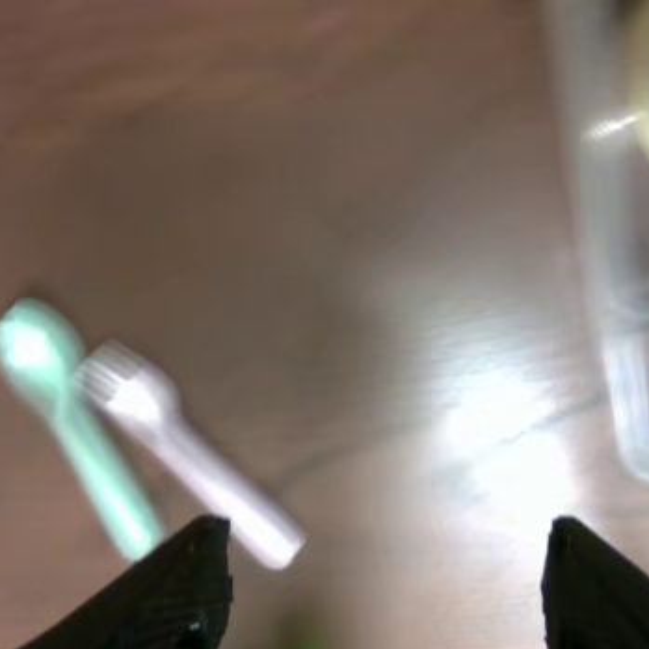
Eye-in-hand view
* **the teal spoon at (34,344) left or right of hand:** left
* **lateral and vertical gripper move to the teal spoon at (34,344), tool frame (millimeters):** left: 183 / down: 74
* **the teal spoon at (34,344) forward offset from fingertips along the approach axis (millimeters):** 216
